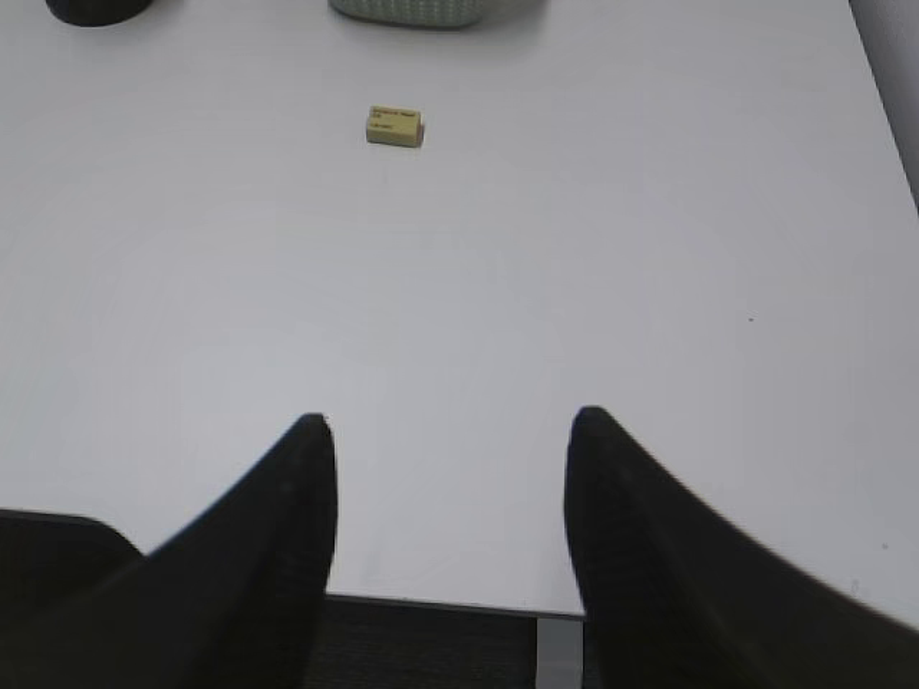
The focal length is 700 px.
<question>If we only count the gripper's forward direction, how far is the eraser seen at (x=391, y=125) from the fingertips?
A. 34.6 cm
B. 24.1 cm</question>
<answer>A</answer>
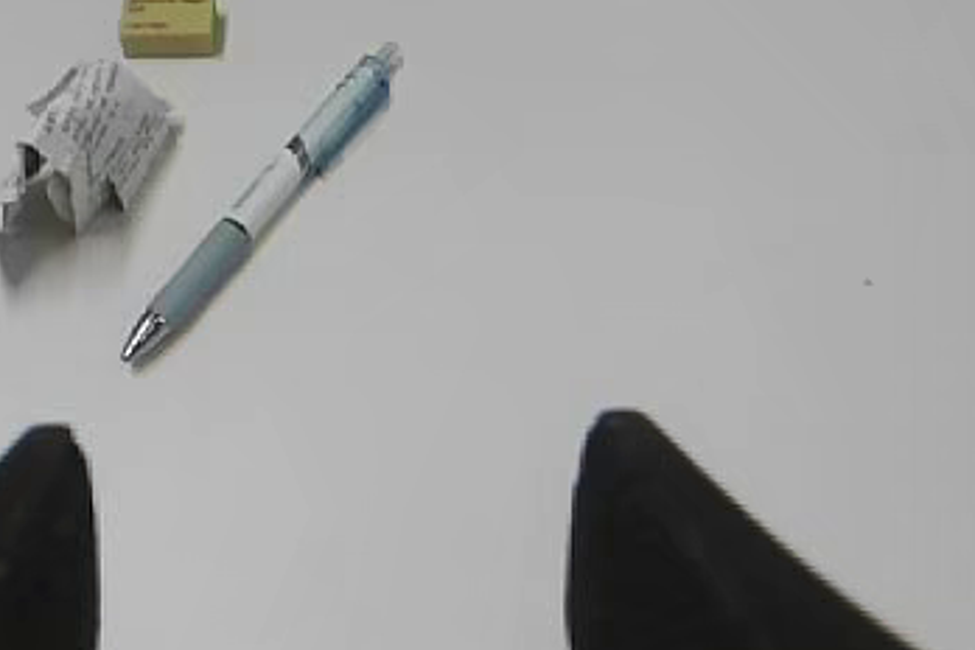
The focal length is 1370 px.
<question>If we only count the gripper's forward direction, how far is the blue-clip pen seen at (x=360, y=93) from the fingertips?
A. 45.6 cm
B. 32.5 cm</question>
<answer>B</answer>
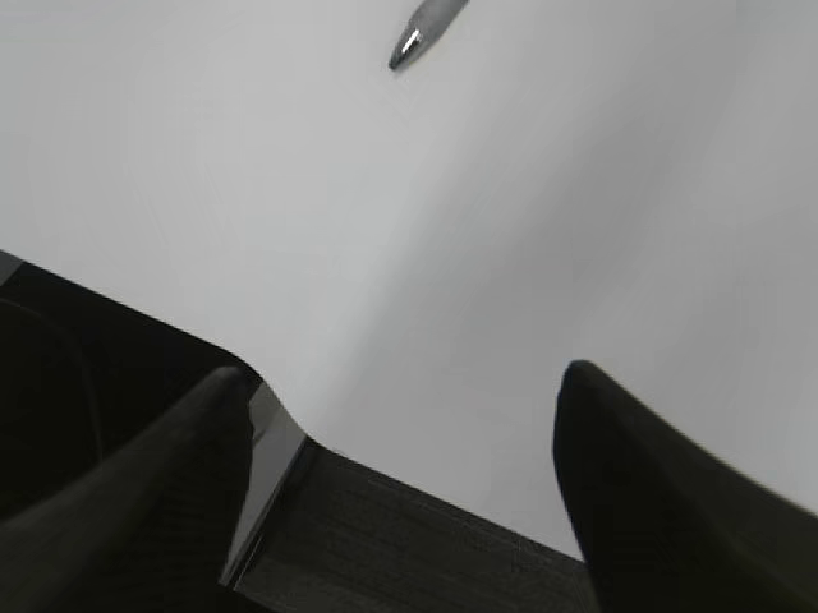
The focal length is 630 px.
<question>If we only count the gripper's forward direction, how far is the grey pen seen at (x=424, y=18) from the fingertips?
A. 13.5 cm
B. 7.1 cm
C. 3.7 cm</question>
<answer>A</answer>
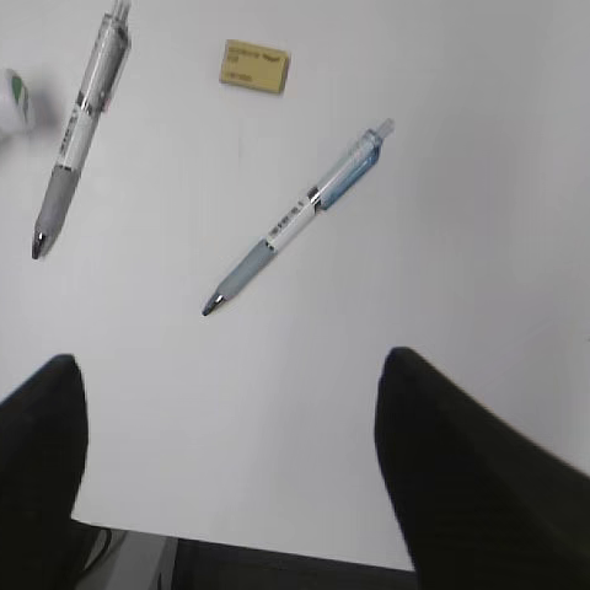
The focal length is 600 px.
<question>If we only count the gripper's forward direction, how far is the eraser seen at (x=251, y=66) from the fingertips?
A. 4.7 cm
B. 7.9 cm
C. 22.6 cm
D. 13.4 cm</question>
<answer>C</answer>
